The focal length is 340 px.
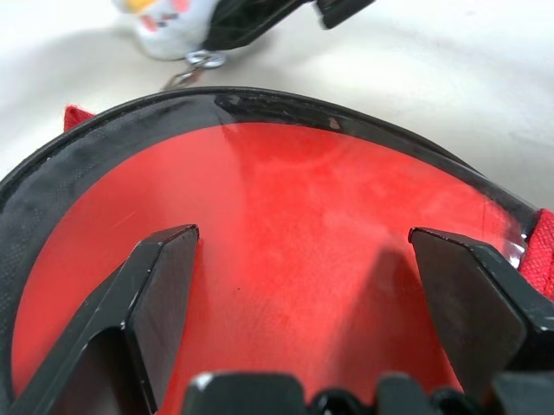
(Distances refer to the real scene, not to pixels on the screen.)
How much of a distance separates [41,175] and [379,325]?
11.6cm

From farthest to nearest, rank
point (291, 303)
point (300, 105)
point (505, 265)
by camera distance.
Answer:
point (300, 105) → point (291, 303) → point (505, 265)

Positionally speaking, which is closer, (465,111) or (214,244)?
(214,244)

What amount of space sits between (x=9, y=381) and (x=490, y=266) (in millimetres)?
110

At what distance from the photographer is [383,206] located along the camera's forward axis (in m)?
0.125

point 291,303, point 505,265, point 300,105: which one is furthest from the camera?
point 300,105

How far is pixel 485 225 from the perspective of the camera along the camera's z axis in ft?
0.392

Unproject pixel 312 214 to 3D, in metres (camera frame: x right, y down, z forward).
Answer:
(0.012, 0.002, 0.120)

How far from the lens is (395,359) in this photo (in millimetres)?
91

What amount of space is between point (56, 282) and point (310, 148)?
99 millimetres

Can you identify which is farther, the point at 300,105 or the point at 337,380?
the point at 300,105

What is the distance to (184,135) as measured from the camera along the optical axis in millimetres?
139

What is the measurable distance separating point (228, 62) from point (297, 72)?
0.042 meters

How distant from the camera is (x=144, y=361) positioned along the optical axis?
0.062m

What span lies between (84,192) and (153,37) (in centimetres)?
11.4

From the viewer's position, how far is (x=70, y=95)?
176mm

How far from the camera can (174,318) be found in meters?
0.082

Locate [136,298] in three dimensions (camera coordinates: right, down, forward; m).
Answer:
(-0.026, 0.017, 0.062)

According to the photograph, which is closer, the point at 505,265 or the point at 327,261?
the point at 505,265

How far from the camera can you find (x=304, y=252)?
0.111 m

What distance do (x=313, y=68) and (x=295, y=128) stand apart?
0.240ft

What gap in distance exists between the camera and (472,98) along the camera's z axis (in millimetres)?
194

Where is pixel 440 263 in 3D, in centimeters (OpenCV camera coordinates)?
(4.3, 1.4, 8.9)
